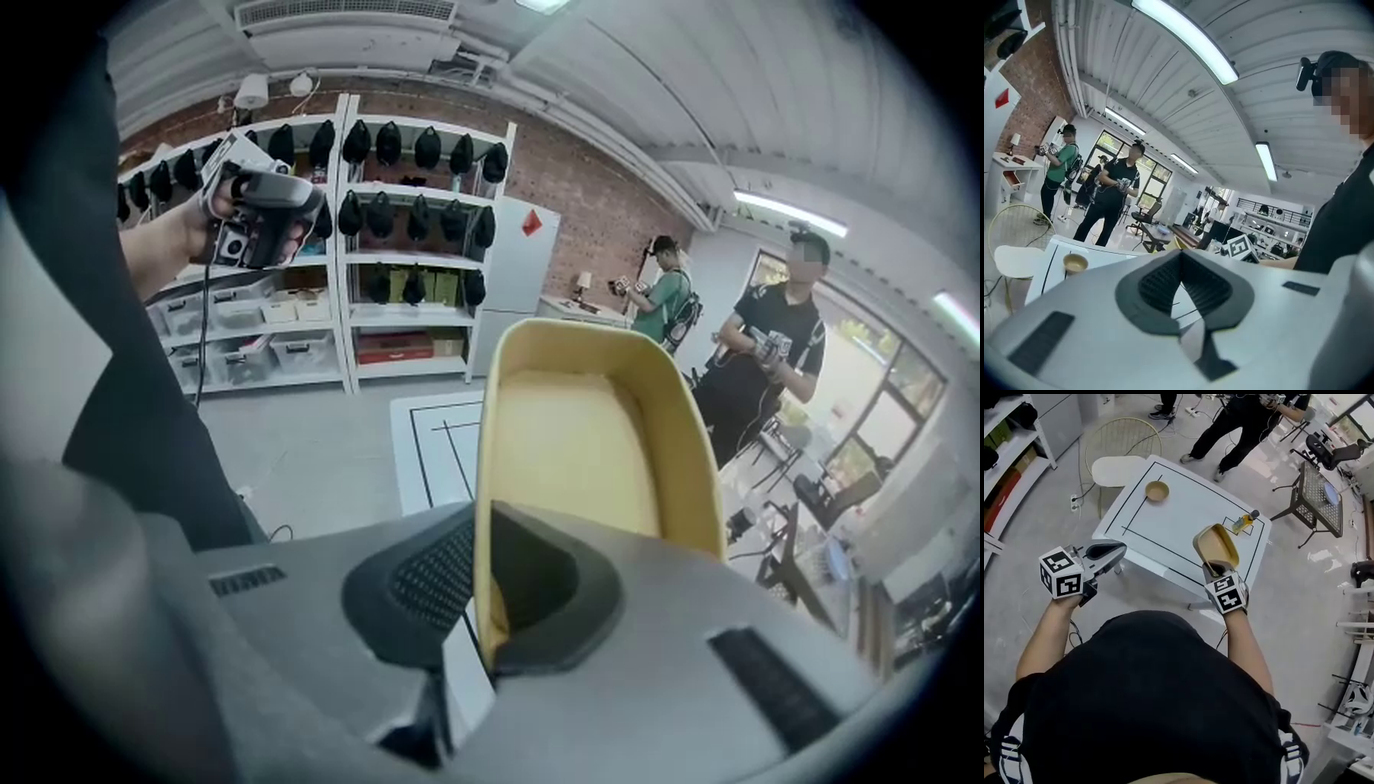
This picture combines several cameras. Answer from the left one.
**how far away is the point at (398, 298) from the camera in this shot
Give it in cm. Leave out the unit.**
159

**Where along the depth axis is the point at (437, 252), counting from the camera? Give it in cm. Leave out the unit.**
166

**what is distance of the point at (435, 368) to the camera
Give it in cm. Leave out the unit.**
187

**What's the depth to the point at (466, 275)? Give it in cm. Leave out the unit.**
159

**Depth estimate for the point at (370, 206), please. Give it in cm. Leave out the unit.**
99

